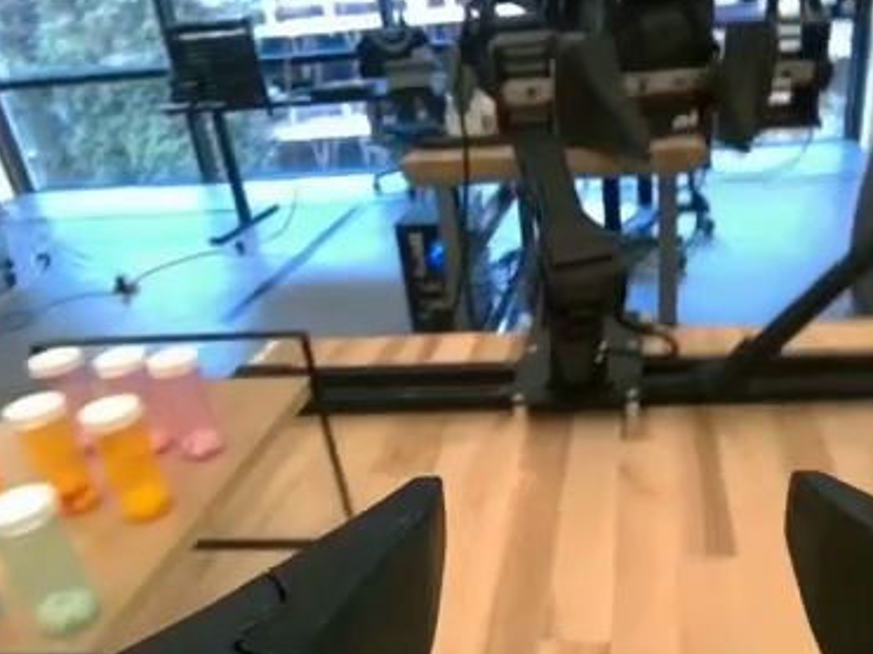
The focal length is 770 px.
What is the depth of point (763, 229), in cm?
367.2
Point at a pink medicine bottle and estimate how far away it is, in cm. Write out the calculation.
Position in the image: (177, 384)
Edge pixels: (166, 348), (200, 458)
Span in the image = sqrt((200 - 166)**2 + (458 - 348)**2) = 115 px
Real span ~ 6.6 cm
Depth = focal length * real span / span in the image = 770 * 6.6 / 115 = 44.2 cm
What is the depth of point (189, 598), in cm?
55.4
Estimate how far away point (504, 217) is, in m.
3.092
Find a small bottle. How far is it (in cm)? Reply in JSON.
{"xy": [15, 518], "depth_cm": 29.0}
